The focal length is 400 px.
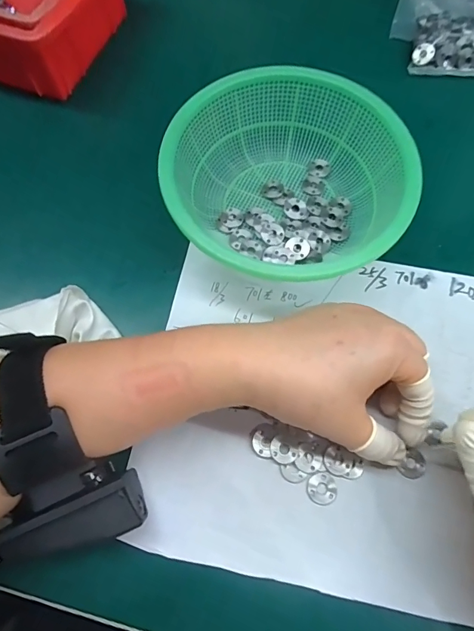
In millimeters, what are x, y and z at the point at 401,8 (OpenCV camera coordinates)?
(151, -282, 371)

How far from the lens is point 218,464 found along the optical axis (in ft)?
0.793

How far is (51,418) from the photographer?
0.182m

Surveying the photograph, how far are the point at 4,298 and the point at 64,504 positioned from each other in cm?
15.8

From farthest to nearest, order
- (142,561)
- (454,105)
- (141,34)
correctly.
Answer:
(141,34)
(454,105)
(142,561)

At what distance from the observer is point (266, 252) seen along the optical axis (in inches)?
11.23

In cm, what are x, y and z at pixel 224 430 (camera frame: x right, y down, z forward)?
(-0.8, 7.1, 24.8)

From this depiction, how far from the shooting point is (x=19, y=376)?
0.606 feet

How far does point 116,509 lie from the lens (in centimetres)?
20.4

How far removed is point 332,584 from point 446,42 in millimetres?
419

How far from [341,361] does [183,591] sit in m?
0.155

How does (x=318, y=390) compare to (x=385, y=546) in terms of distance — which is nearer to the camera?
(x=318, y=390)

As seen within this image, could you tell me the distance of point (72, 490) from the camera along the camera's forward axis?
0.202 m

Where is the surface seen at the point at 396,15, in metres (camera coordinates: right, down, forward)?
(0.147, -0.276, 0.371)

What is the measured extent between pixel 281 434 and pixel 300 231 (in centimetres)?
14.2

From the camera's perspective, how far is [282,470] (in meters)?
0.239

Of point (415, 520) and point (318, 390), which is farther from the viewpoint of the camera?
point (415, 520)

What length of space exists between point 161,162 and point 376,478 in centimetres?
23.4

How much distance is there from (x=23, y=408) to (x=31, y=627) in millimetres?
476

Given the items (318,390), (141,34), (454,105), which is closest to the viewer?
(318,390)

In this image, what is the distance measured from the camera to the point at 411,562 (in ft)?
0.724

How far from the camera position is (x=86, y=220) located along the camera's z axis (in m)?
0.296

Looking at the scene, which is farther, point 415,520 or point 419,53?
point 419,53
